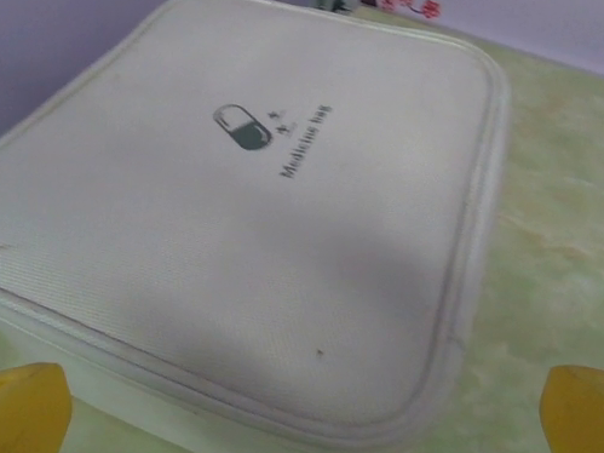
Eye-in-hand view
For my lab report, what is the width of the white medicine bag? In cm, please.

22.2

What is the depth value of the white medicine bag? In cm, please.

20.5

